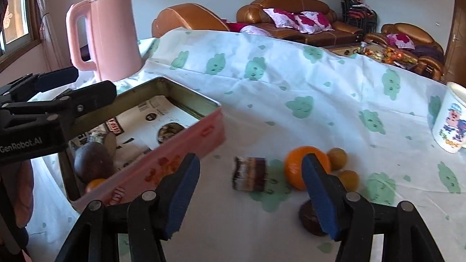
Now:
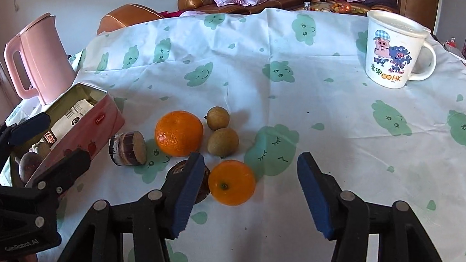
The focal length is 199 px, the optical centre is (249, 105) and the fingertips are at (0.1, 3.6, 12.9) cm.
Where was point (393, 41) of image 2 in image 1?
[463, 115]
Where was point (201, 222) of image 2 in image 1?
[327, 252]
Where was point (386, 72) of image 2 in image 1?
[450, 139]
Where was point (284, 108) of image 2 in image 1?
[383, 158]
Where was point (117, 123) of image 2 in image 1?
[220, 138]
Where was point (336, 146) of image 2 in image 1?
[418, 196]
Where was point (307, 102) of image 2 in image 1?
[397, 155]
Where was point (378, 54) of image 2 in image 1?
[448, 123]
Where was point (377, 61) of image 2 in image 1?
[446, 128]
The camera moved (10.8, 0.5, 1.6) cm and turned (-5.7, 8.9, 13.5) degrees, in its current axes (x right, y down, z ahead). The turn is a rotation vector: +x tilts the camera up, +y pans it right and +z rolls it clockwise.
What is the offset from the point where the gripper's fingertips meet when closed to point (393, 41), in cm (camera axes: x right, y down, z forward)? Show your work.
Same point in image 1: (463, 115)
Lens distortion: too large to triangulate
Estimated depth ~ 19.5 cm
Right of the camera ~ 18.4 cm
Down from the camera ~ -8.2 cm
Offset = (right, down, depth) - fingertips = (18.4, -8.2, 19.5) - (0.1, 3.6, 12.9) = (18.3, -11.8, 6.6) cm
Between the fingers? no
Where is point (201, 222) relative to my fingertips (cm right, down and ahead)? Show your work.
Same point in image 1: (327, 252)
Lens distortion: too large to triangulate
Estimated depth ~ 12.9 cm
Right of the camera ~ -3.6 cm
Down from the camera ~ 9.0 cm
Offset = (right, down, depth) - fingertips = (-3.6, 9.0, 12.9) - (0.1, 3.6, 12.9) = (-3.7, 5.4, 0.0) cm
Between the fingers? no
